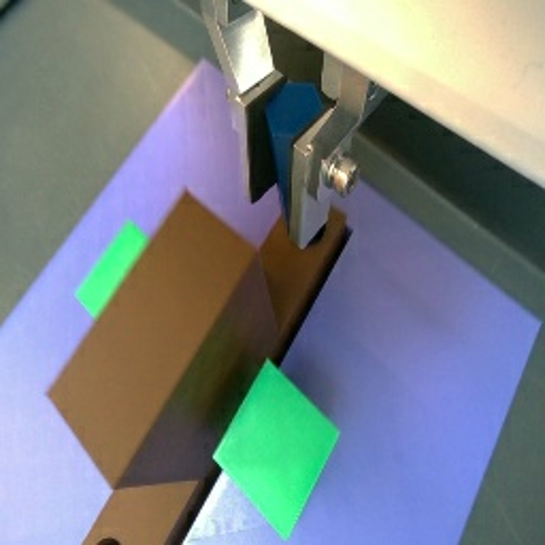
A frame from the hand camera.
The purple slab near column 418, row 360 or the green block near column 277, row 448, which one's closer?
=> The green block
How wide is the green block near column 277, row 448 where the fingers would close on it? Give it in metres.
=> 0.031 metres
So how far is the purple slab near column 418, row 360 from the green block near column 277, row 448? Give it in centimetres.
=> 9.3 centimetres
